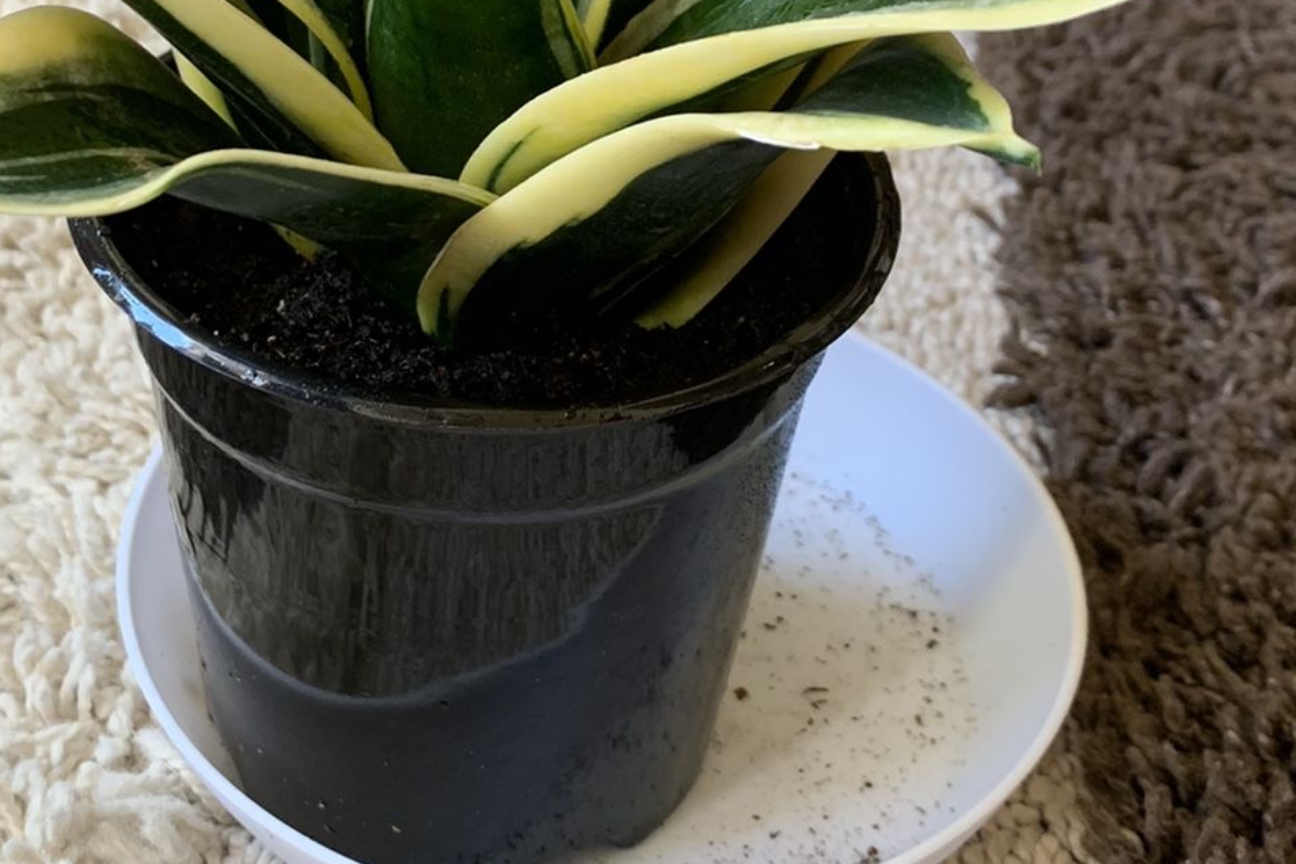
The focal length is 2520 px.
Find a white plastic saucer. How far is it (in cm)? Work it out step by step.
Position in the image: (808, 711)
Edges: (268, 844), (1080, 601)
Size in pixels = √((1080 − 268)² + (844 − 601)²) = 848 px
Real size ≈ 14.5 cm
Depth = focal length × real size ÷ size in pixels = 2520 × 14.5 ÷ 848 = 43.1 cm
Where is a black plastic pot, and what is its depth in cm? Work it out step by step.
Position in the image: (474, 578)
Edges: (208, 663), (779, 476)
Size in pixels = √((779 − 208)² + (663 − 476)²) = 601 px
Real size ≈ 8.7 cm
Depth = focal length × real size ÷ size in pixels = 2520 × 8.7 ÷ 601 = 36.5 cm
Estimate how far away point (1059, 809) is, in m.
0.43
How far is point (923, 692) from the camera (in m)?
0.43
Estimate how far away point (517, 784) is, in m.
0.38
